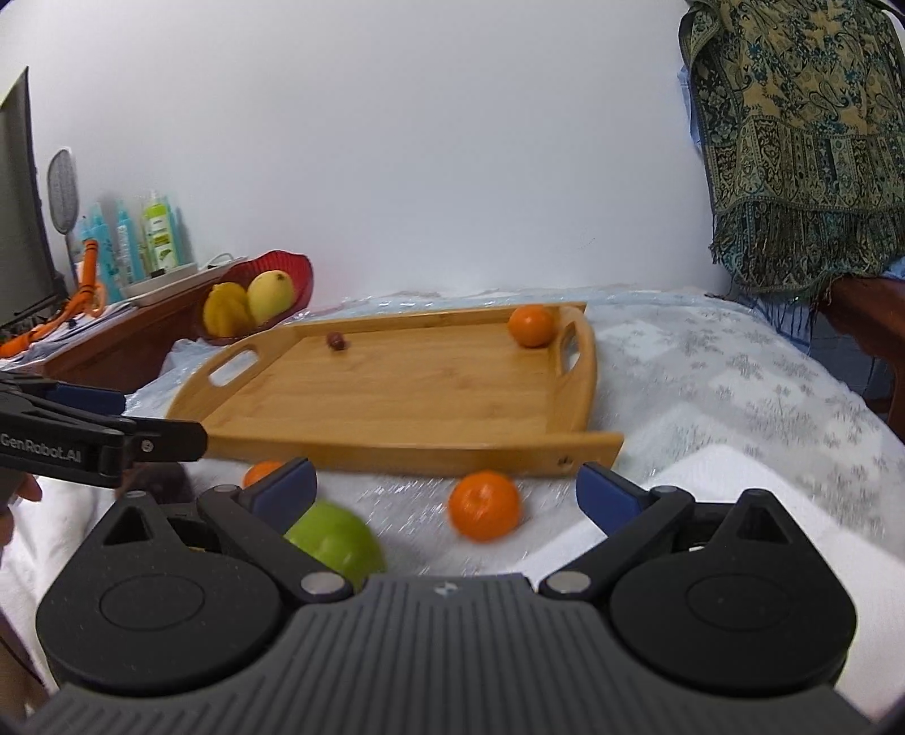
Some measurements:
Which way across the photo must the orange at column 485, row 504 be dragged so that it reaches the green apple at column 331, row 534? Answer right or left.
Left

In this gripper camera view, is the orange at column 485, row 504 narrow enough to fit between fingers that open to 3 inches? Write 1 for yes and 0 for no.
1

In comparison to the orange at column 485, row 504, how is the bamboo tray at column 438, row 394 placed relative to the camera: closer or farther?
Farther

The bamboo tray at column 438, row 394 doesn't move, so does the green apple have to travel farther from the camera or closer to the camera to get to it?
Farther

